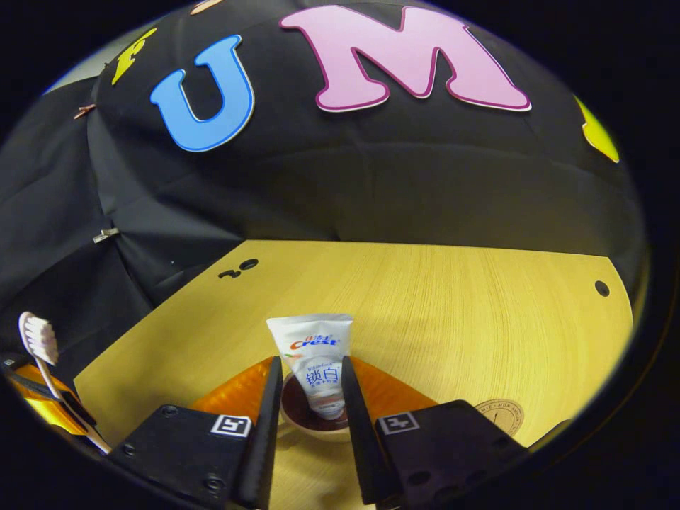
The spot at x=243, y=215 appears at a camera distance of 55.9cm.
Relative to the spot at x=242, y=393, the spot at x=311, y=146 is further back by 29.5cm.
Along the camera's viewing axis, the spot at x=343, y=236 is 54.3cm out.
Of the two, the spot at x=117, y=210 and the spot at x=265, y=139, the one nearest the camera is the spot at x=265, y=139.
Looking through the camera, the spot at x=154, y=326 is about 36.9cm away.
